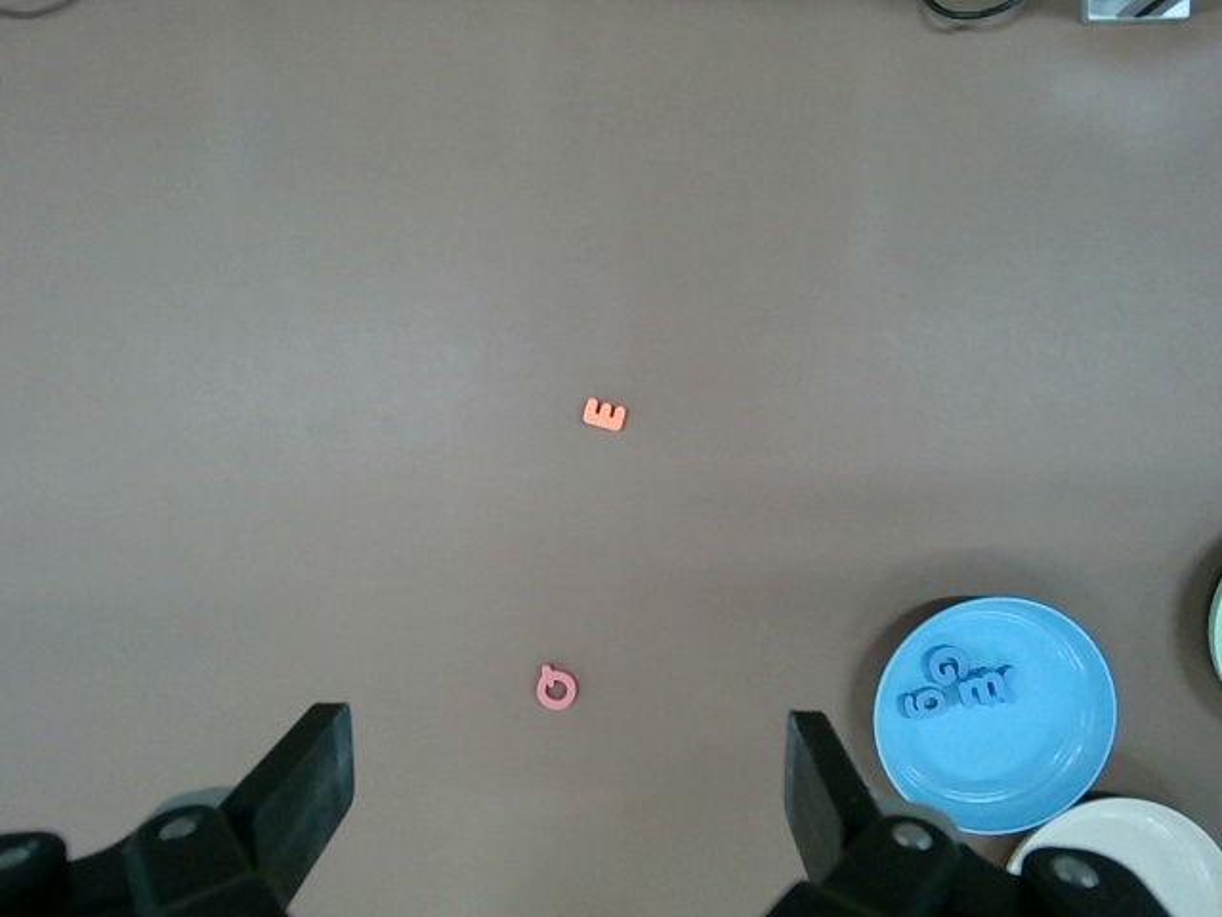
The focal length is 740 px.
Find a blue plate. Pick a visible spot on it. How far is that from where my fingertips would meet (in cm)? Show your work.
Where the fingertips would meet: at (570, 746), depth ~ 16.4 cm
Blue plate: at (995, 705), depth ~ 61.7 cm
Ahead = object depth - fingertip depth = 61.7 - 16.4 = 45.3 cm
Right of the fingertips ~ 32.9 cm
Down from the fingertips ~ 13.9 cm
Straight-line distance = sqrt(ahead**2 + right**2 + down**2) = sqrt(45.3**2 + 32.9**2 + 13.9**2) = 57.7 cm
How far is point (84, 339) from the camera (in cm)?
60.4
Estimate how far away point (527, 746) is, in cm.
62.4
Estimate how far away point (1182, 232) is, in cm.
60.0
